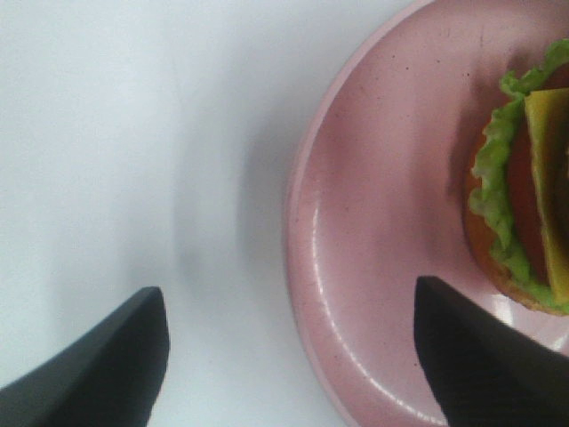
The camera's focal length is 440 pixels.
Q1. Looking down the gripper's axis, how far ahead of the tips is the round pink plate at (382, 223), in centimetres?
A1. around 7.5 cm

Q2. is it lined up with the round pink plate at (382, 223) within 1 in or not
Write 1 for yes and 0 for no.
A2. 0

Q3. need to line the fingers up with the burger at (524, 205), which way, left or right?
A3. right

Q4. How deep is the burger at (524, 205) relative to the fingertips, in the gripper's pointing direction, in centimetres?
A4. around 5.2 cm

